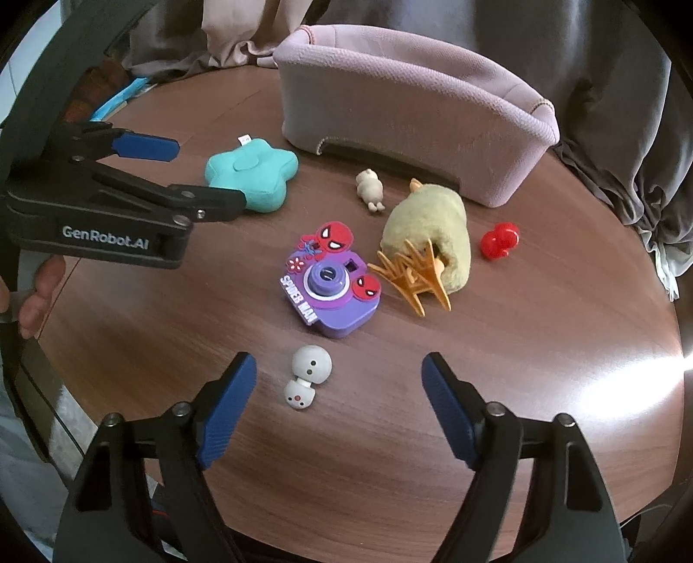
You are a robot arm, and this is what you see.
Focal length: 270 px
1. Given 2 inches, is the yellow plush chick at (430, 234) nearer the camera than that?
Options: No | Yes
No
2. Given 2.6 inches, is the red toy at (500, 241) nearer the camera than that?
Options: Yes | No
No
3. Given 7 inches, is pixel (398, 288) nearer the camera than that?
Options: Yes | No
Yes
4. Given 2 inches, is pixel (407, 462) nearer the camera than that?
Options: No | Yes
No
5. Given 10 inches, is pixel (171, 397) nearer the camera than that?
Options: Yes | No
Yes
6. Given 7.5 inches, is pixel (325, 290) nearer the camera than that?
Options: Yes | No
Yes
